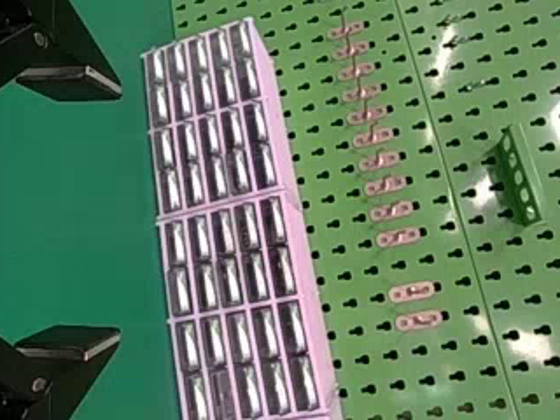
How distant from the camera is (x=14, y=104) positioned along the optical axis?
1.370 ft

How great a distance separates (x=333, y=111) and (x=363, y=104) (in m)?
0.060

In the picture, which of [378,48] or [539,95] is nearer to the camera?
[539,95]

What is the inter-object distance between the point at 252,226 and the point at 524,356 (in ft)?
1.595

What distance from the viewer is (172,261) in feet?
2.014

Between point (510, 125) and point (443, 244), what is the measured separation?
0.736 feet

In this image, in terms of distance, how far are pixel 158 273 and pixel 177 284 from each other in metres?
0.036

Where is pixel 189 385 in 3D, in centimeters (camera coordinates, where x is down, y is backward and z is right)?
(26.5, -56.7, -13.5)

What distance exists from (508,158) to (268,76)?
1.484 feet

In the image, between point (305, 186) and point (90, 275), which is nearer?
point (90, 275)

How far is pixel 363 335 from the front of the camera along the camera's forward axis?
0.658 metres

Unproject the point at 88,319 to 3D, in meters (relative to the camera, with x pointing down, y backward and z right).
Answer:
(0.129, -0.447, -0.225)

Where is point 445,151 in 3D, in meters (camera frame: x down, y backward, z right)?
(-0.108, -0.688, 0.306)

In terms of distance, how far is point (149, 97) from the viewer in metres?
0.686

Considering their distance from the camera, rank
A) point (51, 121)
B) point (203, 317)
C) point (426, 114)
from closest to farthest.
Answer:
point (51, 121) < point (203, 317) < point (426, 114)

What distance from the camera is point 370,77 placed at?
75.3 cm

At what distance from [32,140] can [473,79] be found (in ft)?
2.354

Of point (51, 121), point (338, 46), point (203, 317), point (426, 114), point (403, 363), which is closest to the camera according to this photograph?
point (51, 121)

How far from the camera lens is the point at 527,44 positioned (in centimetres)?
68.6

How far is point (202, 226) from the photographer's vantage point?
2.016ft

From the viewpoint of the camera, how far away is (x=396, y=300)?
25.83 inches

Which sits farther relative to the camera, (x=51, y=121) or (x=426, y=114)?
(x=426, y=114)

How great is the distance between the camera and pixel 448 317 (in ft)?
2.070
